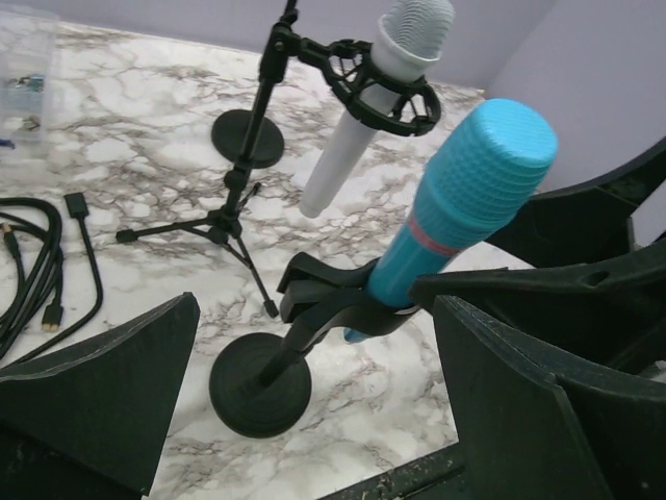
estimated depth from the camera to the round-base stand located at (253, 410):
41cm
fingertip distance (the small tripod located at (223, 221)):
33cm
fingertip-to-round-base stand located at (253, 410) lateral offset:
8cm to the left
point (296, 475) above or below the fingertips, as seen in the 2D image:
below
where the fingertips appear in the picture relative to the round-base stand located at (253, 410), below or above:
above
